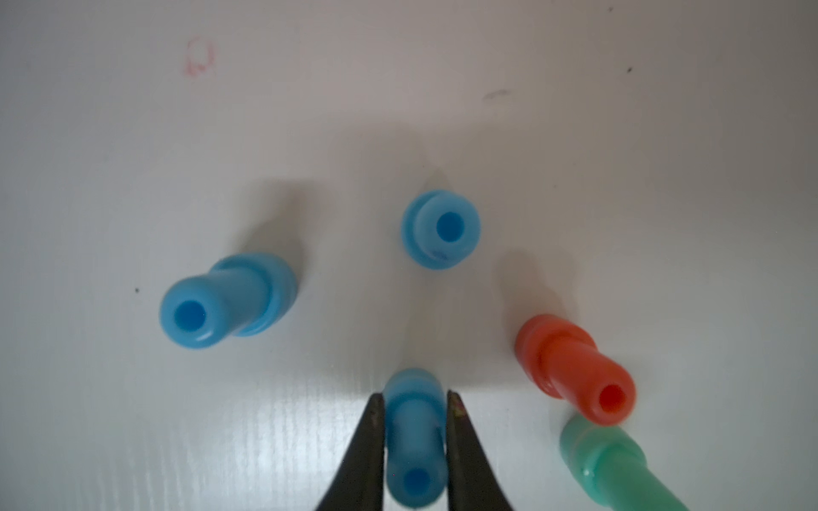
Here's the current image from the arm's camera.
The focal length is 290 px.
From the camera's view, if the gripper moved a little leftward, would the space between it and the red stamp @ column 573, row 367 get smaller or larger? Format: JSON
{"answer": "larger"}
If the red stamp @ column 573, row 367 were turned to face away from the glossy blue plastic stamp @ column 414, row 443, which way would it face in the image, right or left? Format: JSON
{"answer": "right"}
